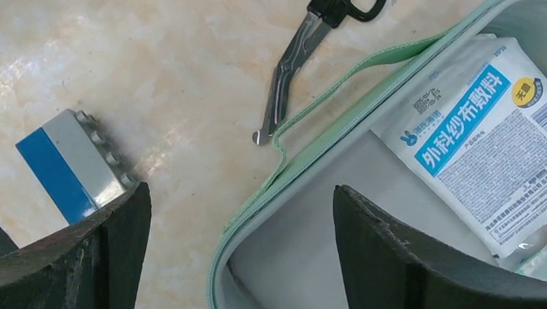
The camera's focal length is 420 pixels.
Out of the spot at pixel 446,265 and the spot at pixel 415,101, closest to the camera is the spot at pixel 446,265.
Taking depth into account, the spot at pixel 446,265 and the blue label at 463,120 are one hundred ninety-three millimetres apart.
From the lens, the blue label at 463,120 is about two hundred fifty-three millimetres away.
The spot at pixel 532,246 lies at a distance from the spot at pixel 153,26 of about two hundred eighty-five millimetres.
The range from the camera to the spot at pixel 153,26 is two hundred eighty-four millimetres.
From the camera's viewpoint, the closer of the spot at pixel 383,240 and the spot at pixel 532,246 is the spot at pixel 383,240.
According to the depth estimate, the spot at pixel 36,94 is two hundred seventy-four millimetres from the camera.
